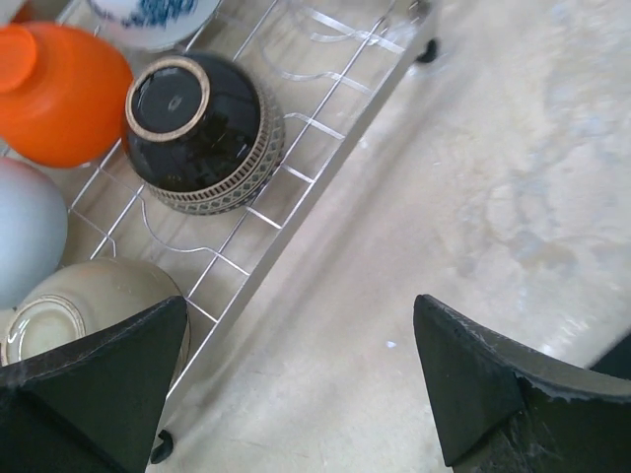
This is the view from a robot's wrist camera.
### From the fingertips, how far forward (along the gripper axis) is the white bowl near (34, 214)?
Roughly 11.0 cm.

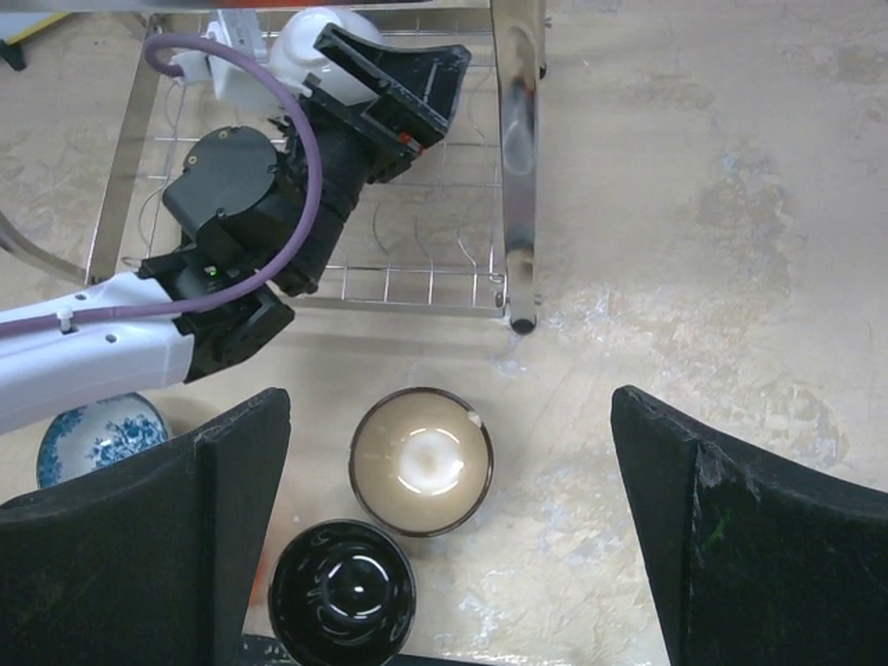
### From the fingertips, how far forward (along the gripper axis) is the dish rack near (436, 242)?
Roughly 31.7 cm.

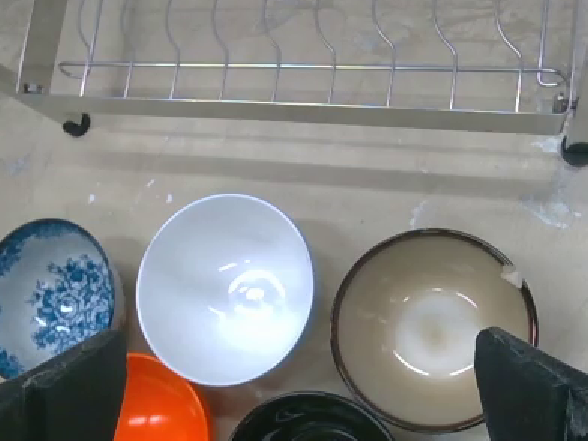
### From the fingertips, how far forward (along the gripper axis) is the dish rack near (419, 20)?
Roughly 31.9 cm.

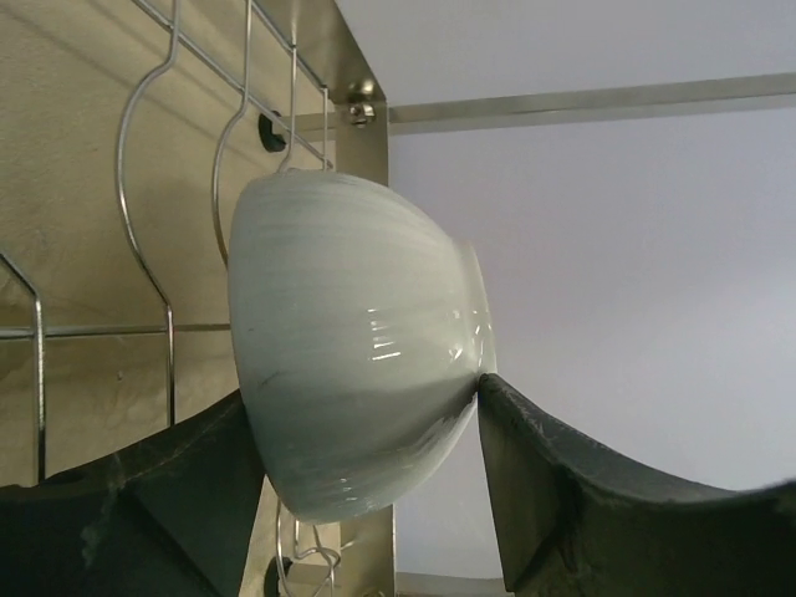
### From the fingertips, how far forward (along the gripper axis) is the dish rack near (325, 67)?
Roughly 15.5 cm.

